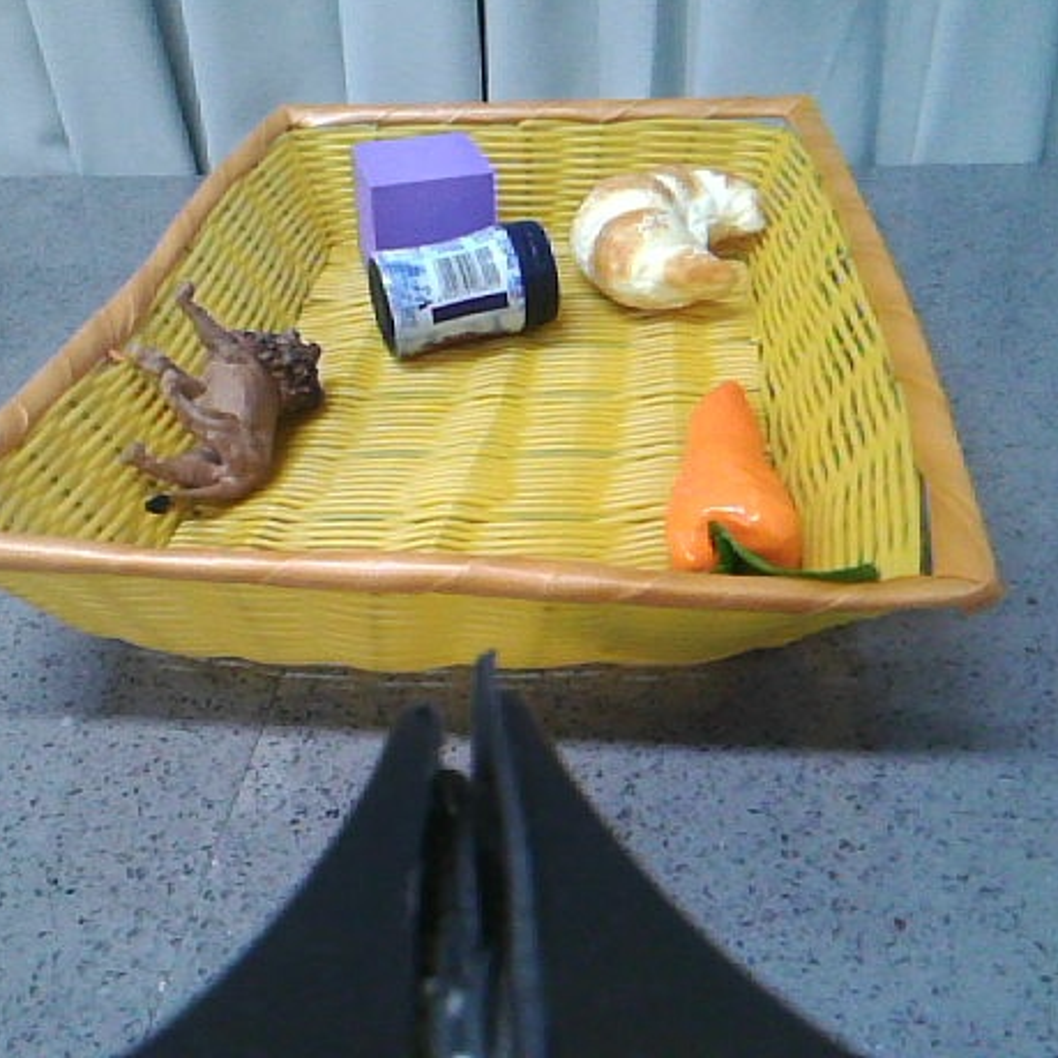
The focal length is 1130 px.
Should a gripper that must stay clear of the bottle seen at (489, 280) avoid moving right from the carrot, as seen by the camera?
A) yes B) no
B) no

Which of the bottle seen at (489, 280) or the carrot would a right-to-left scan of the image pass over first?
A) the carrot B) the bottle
A) the carrot

